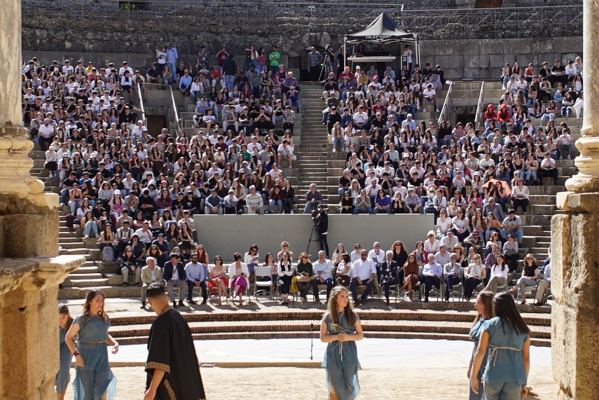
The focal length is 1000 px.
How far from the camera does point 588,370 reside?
20.0 ft

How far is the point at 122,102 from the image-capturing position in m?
25.1

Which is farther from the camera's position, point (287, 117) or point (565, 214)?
point (287, 117)

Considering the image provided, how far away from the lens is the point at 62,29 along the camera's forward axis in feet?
101

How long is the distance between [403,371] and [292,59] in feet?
66.4

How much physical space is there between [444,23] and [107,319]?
24.3m

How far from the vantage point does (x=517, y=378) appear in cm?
793

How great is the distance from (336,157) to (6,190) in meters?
18.5

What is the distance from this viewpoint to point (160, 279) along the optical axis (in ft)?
57.3

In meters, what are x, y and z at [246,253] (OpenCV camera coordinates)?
(-1.02, 1.06, 19.62)

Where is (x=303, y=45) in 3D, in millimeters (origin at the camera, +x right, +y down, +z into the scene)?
(138, -4805, 31214)

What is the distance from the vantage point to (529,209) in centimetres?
2025

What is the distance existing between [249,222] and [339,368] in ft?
37.1

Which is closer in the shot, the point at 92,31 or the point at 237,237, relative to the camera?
the point at 237,237

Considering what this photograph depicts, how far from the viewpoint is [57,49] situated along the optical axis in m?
30.2

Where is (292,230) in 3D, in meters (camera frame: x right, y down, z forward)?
(-0.14, 0.63, 20.50)

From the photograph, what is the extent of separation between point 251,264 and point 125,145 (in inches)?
225

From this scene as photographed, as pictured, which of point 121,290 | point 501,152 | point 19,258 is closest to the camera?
point 19,258

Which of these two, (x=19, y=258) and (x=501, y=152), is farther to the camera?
(x=501, y=152)

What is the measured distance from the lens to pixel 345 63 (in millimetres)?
29542

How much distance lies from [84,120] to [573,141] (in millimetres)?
11556

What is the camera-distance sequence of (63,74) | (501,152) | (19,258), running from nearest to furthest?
(19,258)
(501,152)
(63,74)

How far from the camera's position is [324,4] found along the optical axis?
36193mm
